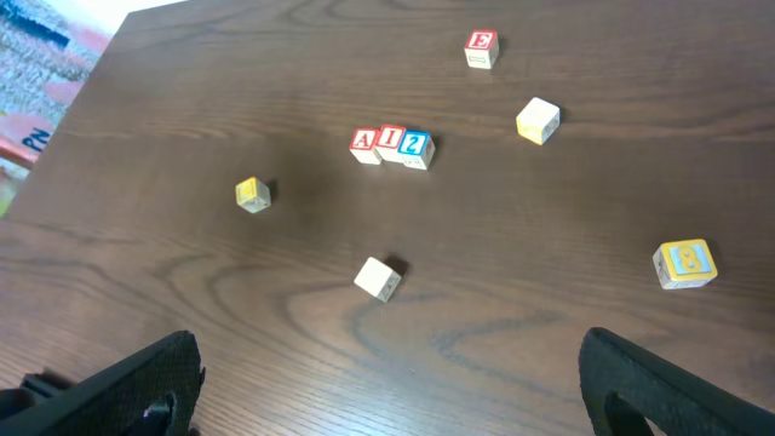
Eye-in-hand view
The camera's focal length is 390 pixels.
Input: To move the cube located at (539, 115) farther from the frame's centre, would a right or left pan of the camera help?
(A) right
(B) left
Output: B
Input: Is the horizontal gap from the small block located at (254, 198) to the left edge bigger than half the image width?
(A) yes
(B) no
Output: B
Input: Printed on a clear overhead transparency and flipped over, which side of the small block located at (254, 198) would the cube located at (539, 115) show up on, right or left?
(A) right
(B) left
Output: B
